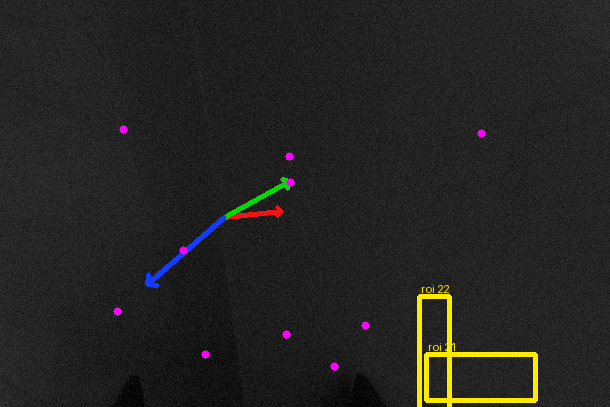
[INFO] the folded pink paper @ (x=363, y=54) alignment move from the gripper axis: right: 2.2 cm, up: 4.6 cm
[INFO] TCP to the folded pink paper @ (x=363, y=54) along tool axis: 4.4 cm
